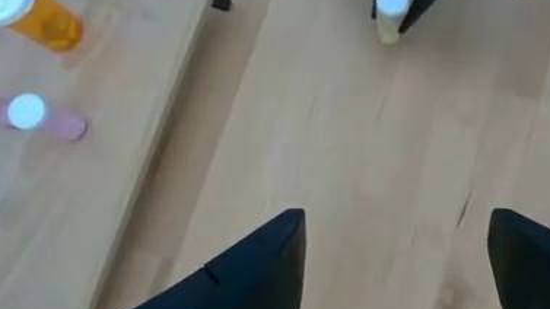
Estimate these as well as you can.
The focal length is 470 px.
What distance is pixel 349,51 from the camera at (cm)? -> 45.9
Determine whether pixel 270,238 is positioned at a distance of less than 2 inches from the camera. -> No
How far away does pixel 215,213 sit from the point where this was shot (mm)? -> 453
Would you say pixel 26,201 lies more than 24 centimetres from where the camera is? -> Yes
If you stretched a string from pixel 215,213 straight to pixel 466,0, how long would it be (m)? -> 0.322
